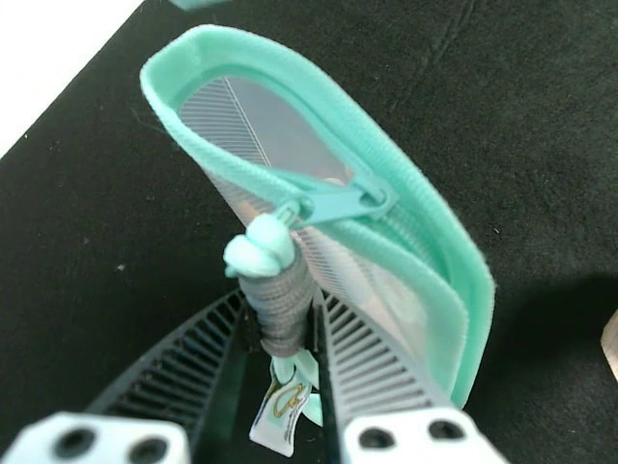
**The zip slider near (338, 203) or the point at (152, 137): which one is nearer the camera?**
zip slider near (338, 203)

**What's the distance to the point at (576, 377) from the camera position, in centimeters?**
25.7

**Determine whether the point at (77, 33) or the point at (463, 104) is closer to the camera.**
point at (463, 104)

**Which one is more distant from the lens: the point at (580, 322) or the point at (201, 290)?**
point at (201, 290)

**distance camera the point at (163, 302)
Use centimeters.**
32.3

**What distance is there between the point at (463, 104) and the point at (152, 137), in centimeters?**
23.7

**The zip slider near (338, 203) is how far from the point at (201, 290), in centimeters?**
22.1

